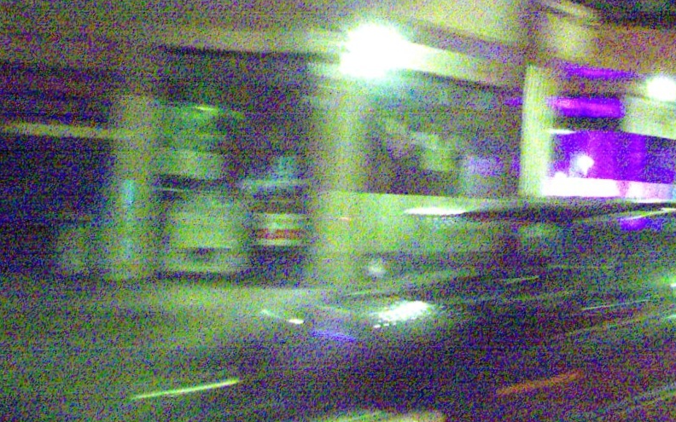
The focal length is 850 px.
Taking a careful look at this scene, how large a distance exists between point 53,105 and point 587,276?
7.97 meters

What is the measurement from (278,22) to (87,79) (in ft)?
13.2

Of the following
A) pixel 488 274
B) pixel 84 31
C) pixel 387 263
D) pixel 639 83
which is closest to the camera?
pixel 387 263

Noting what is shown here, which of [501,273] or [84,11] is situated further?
[84,11]

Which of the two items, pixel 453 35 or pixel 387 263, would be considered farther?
pixel 453 35

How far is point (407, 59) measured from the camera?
1058 centimetres

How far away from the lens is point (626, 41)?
38.2 ft

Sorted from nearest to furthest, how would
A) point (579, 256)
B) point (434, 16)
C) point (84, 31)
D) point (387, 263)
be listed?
point (579, 256)
point (387, 263)
point (434, 16)
point (84, 31)

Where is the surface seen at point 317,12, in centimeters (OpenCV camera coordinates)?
(-19, -177, 774)

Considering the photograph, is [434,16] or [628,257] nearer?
[628,257]

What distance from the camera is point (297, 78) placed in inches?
394

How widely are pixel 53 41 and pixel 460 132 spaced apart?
529 cm

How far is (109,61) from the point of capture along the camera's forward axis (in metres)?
10.0

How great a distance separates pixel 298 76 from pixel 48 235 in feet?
27.1

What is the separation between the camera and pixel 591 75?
41.7 ft

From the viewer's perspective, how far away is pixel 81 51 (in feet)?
32.8

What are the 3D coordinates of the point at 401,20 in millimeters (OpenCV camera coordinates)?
(605, -1745, 7950)

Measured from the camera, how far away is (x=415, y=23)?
26.4ft

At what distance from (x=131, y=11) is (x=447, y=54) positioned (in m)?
4.49

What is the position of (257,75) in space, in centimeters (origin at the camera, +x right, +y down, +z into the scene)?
(-96, -157, 1008)

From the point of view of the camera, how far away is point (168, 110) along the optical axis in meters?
12.2

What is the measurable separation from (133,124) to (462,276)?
578 cm

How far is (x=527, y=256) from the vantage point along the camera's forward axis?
4953 mm
